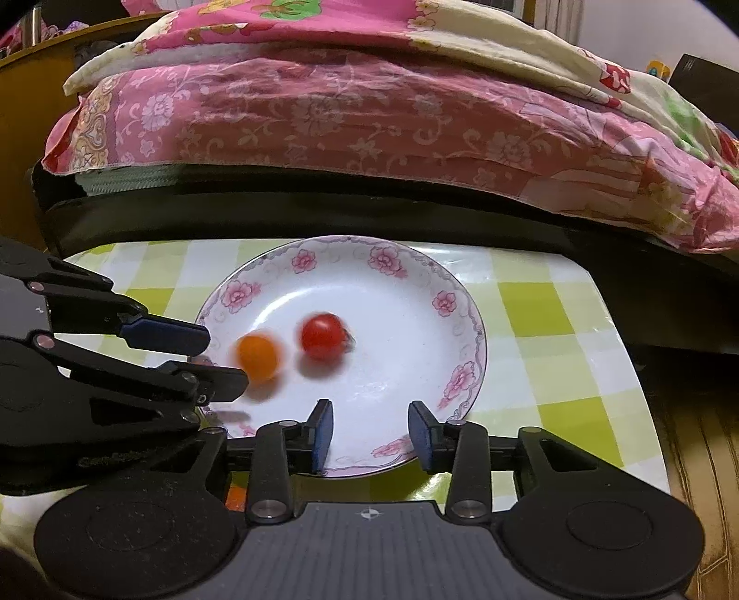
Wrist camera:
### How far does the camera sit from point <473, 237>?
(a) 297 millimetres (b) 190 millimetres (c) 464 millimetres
a

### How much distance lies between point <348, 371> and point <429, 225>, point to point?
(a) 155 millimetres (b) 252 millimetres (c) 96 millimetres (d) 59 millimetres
a

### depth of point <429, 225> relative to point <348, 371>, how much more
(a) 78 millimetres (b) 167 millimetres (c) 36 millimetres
a

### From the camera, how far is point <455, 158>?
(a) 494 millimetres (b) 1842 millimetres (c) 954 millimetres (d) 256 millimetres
d

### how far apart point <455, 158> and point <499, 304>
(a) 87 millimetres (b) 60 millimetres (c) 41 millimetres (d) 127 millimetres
d

